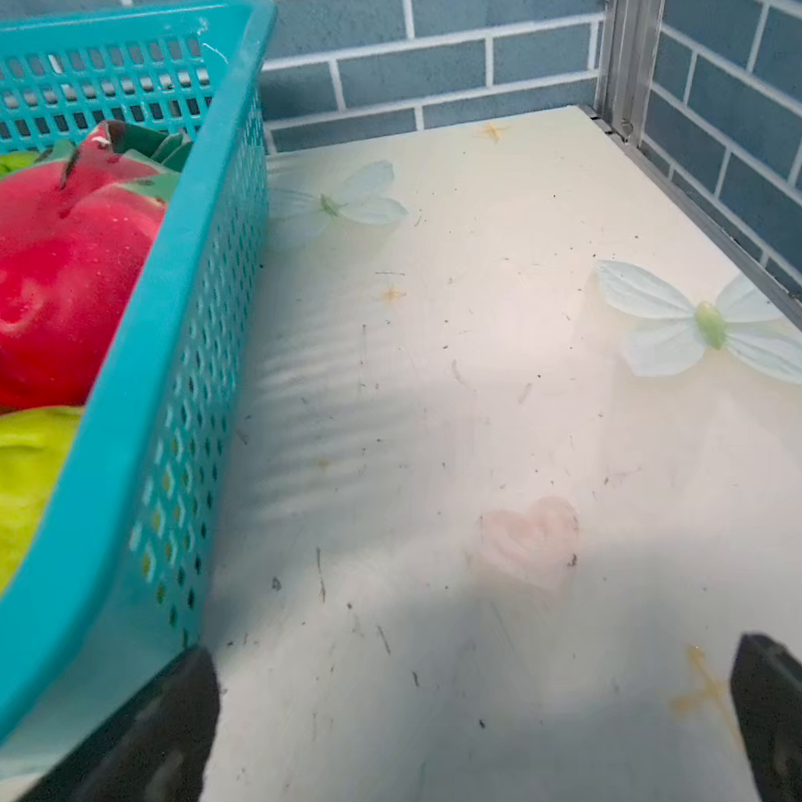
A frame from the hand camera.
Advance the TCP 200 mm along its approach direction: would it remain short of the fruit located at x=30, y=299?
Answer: nope
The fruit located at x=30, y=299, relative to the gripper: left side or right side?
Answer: The fruit located at x=30, y=299? left.
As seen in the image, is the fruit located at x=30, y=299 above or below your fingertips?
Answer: The fruit located at x=30, y=299 appears above the fingertips in the image.
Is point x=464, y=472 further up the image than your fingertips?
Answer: Yep.
